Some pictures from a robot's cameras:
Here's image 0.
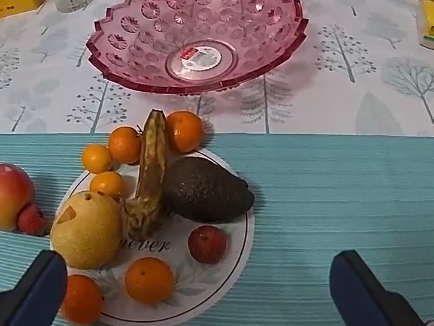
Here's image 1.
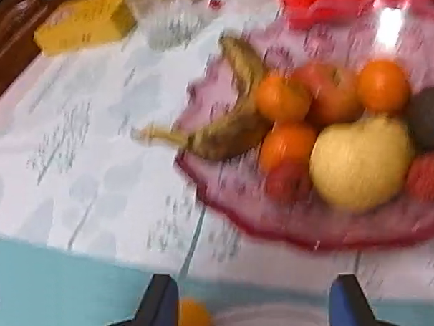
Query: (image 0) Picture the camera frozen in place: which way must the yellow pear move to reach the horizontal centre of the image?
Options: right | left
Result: right
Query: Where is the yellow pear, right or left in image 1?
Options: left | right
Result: right
